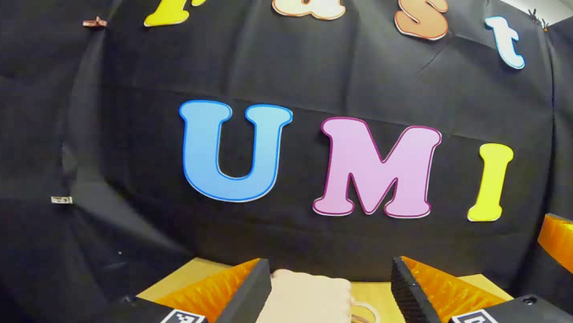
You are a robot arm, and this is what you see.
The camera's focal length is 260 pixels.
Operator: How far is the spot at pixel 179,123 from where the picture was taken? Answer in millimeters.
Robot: Estimated at 711 mm.
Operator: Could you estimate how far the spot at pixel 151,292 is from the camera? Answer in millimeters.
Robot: Maybe 589 mm.
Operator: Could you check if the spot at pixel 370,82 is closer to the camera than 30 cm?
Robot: no
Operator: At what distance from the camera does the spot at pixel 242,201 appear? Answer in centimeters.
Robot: Depth: 71.6 cm.
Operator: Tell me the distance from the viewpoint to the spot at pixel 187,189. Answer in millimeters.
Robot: 736 mm from the camera.
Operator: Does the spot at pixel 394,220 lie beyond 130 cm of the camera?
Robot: no
